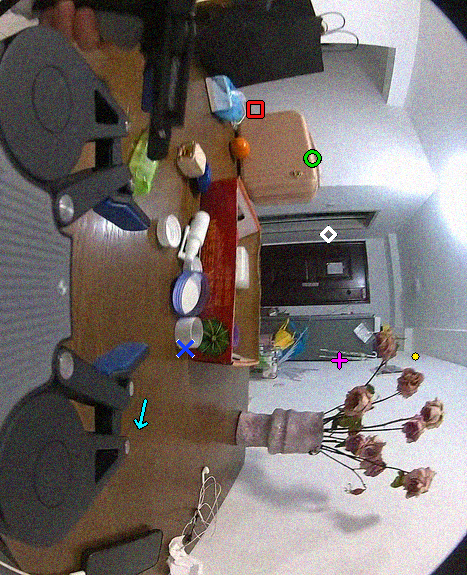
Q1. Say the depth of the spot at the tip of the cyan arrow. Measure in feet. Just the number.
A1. 0.9

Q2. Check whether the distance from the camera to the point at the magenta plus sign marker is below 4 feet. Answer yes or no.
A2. no

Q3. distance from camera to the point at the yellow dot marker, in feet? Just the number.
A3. 7.9

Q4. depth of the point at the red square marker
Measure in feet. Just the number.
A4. 9.8

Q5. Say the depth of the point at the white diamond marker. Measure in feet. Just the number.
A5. 14.1

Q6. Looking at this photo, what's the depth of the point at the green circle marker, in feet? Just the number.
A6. 2.2

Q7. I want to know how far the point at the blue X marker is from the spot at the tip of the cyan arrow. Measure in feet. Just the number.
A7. 0.5

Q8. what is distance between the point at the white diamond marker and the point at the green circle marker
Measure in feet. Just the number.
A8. 13.5

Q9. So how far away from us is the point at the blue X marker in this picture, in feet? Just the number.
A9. 1.3

